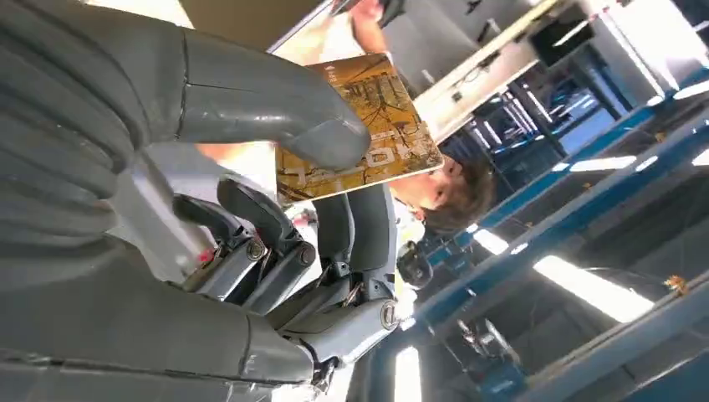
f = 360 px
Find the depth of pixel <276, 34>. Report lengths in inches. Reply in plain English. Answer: Maybe 9.3 inches.
